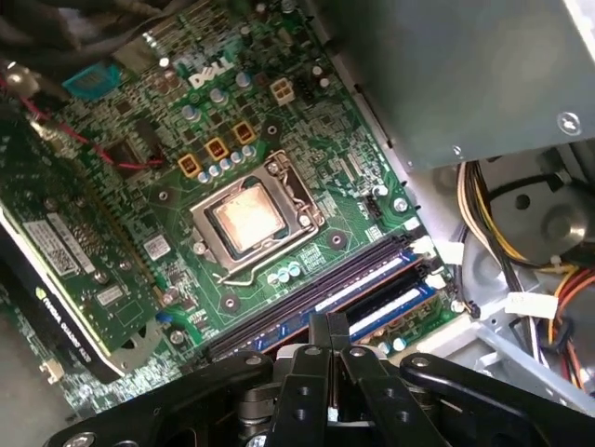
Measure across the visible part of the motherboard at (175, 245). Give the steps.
Actual size ≈ 24.3 cm
Endpoints: (22, 331), (372, 135)
Size in the image = sqrt((372 - 22)^2 + (331 - 135)^2) = 401 px
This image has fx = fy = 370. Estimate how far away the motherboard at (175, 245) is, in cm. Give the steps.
Distance = focal length * actual size / size in the image = 370 * 24.3 / 401 = 22.4 cm
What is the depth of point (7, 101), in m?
0.188
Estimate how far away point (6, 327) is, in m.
0.218
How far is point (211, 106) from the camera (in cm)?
21.4
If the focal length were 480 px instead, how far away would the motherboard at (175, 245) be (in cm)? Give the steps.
Distance = focal length * actual size / size in the image = 480 * 24.3 / 401 = 29.1 cm
